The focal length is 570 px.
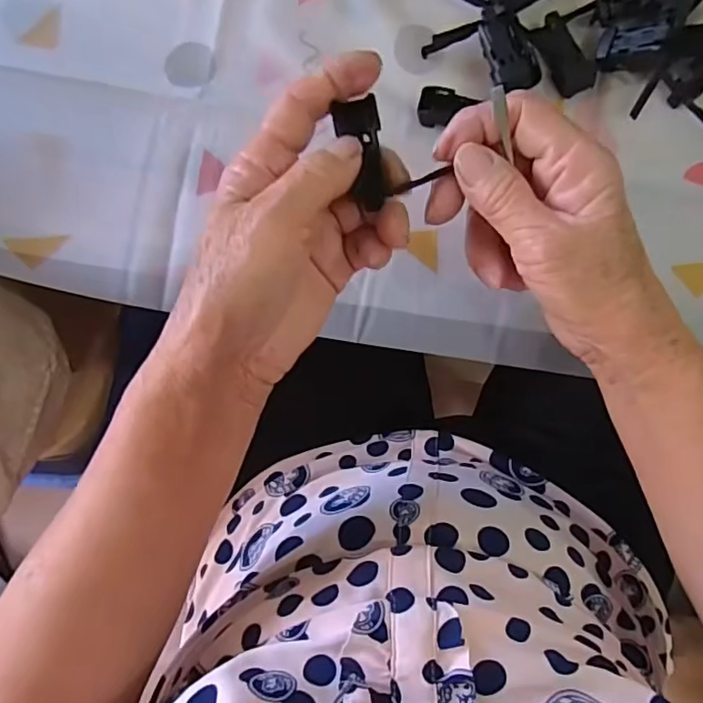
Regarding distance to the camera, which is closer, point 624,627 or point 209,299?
point 209,299

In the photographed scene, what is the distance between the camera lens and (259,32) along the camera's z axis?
0.376 metres

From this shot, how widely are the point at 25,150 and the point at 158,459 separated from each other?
23.6 centimetres

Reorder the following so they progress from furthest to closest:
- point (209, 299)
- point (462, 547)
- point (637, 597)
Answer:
1. point (637, 597)
2. point (462, 547)
3. point (209, 299)

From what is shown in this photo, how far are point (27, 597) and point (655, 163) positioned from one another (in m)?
0.418

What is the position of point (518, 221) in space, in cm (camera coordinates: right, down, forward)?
(7.1, -5.4, 24.0)

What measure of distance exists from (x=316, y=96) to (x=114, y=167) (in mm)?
169

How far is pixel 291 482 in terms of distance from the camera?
407 millimetres

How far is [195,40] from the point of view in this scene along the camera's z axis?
14.87 inches

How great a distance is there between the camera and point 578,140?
0.772ft

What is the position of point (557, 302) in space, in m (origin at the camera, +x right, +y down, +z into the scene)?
(0.090, -0.021, 0.242)

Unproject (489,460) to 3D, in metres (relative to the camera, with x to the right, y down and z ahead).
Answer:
(0.102, 0.081, 0.405)

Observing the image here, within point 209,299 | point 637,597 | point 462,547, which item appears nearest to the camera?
point 209,299

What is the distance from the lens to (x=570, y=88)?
35.7 centimetres

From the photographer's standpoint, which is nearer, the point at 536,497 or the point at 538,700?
the point at 538,700

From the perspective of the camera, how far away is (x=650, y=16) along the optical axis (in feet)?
1.115

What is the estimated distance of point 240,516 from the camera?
16.16 inches

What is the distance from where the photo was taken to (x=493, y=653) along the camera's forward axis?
0.246 metres

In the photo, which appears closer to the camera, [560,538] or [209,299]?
[209,299]

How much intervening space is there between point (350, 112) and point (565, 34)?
0.606ft

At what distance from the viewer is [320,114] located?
265mm

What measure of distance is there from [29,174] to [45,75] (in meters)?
0.063

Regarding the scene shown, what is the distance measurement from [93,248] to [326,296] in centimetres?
16.6
